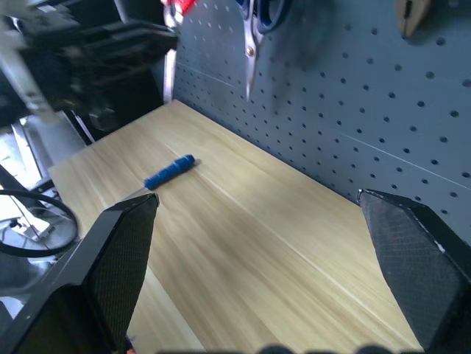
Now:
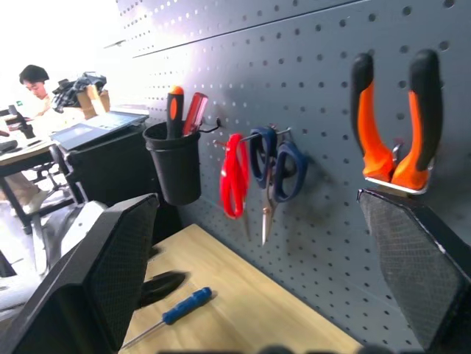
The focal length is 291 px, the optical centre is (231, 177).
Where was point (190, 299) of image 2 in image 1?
[172, 166]
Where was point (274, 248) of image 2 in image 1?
[260, 109]
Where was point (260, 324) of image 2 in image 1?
[245, 185]
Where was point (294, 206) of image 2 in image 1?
[284, 47]
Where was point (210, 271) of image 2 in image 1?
[193, 142]
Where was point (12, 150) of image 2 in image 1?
out of view
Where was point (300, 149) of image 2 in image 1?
out of view
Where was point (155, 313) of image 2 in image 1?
[138, 182]
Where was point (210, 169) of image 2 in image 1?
[186, 22]
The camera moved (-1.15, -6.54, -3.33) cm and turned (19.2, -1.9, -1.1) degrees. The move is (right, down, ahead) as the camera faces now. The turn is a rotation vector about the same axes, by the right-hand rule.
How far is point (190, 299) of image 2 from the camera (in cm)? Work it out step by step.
In image 1: (172, 166)
Lens distortion: small
Corrected for the turn = (172, 166) rotated by (-19.2, 1.9, 1.1) degrees = (179, 265)
Disparity in y = 265 − 299 = -34 px
Pixels from centre = 265 − 177 = 88 px
Depth = (focal length × move down − pixels from centre × move ahead) ÷ disparity = (291 × (-6.54) − 88 × (-3.33)) ÷ (-34) = (-1903.14 − (-293.04)) ÷ (-34) = -1610.1 ÷ (-34) = 47.4 cm
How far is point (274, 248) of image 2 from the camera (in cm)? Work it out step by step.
In image 1: (260, 109)
Lens distortion: small
Corrected for the turn = (260, 109) rotated by (-19.2, 1.9, 1.1) degrees = (270, 208)
Disparity in y = 208 − 248 = -40 px
Pixels from centre = 208 − 177 = 31 px
Depth = (focal length × move down − pixels from centre × move ahead) ÷ disparity = (291 × (-6.54) − 31 × (-3.33)) ÷ (-40) = (-1903.14 − (-103.23)) ÷ (-40) = -1799.91 ÷ (-40) = 45.0 cm
